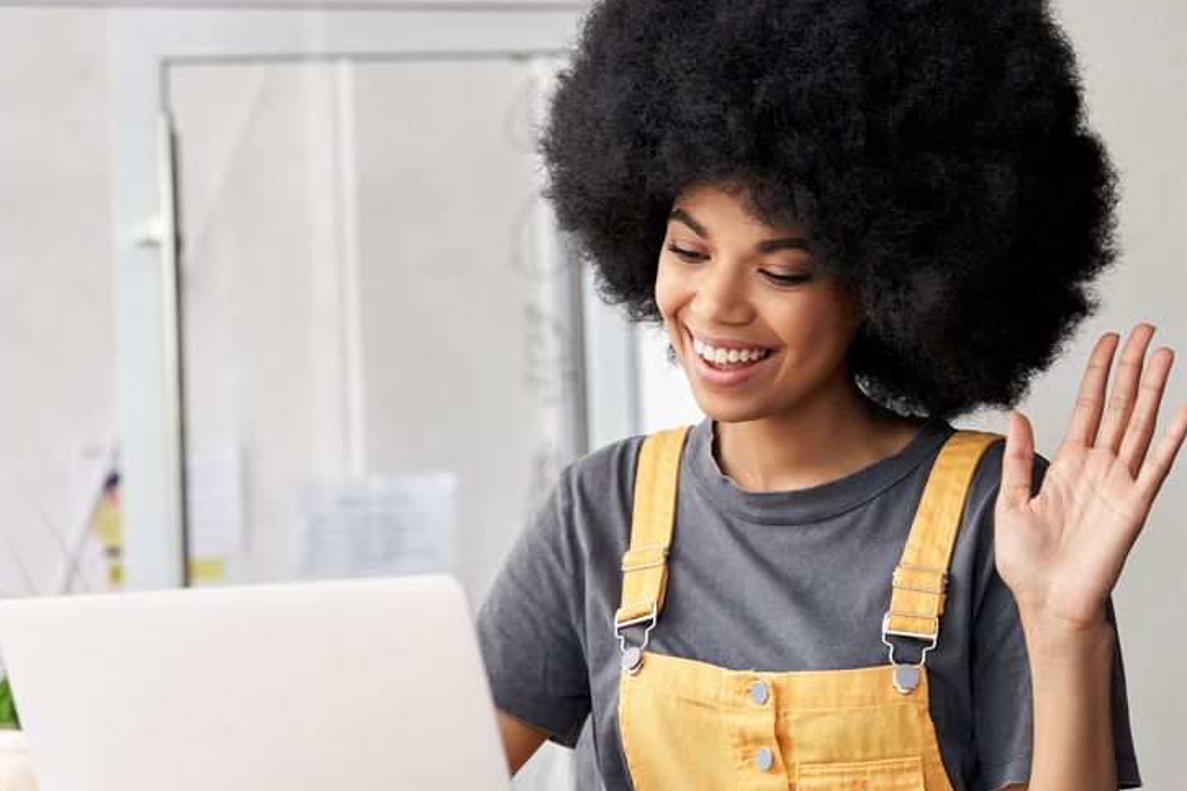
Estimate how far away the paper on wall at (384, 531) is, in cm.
374.4
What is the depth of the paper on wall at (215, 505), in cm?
365.6
